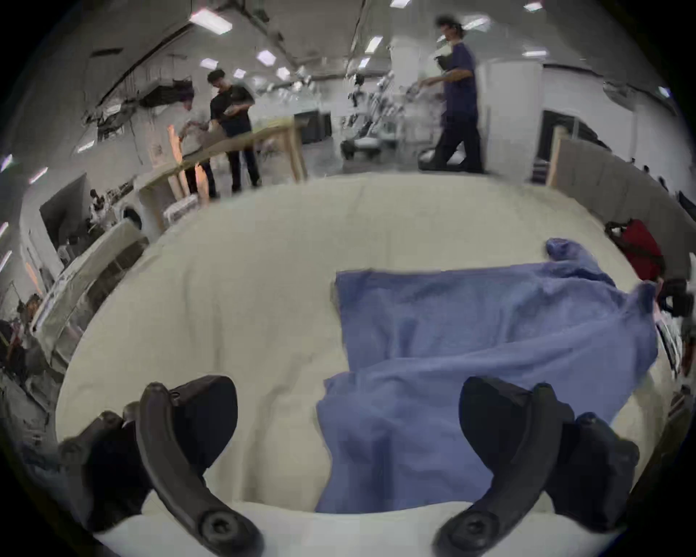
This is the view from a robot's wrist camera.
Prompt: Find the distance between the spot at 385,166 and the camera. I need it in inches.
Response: 110.1 in.

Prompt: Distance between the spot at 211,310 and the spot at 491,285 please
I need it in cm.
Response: 47.1 cm.

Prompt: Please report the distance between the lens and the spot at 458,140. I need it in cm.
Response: 176.4 cm.

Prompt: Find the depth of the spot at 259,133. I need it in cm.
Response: 119.1 cm.

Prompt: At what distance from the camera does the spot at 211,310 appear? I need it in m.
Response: 0.306 m.

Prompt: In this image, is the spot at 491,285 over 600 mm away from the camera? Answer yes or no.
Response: No.

